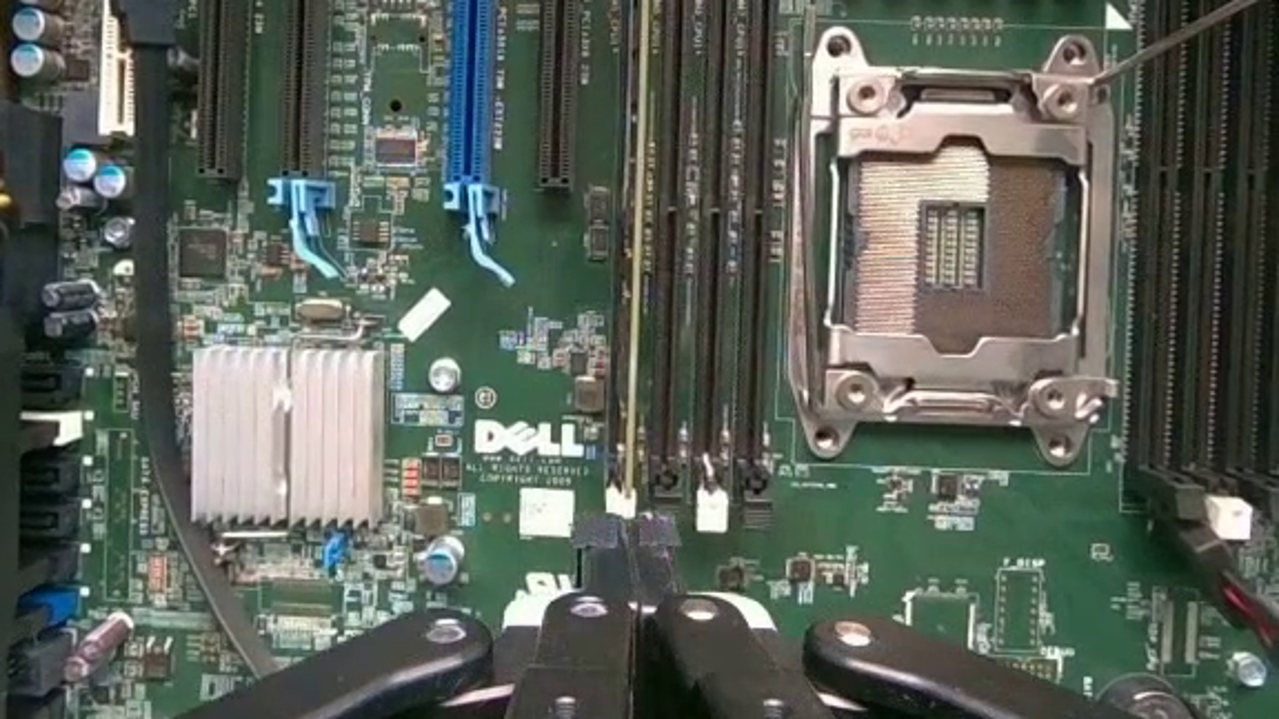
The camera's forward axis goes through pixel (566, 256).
Identify the silver heatsink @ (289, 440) and give its position relative to the camera as x, y, z in m, using the axes x right, y down, z forward. Answer: (-0.066, 0.043, 0.207)
Can you work out the 3D position of the processor socket relative to the camera? Please use x right, y down, z forward and give the numbers in m. Answer: (0.092, -0.005, 0.207)
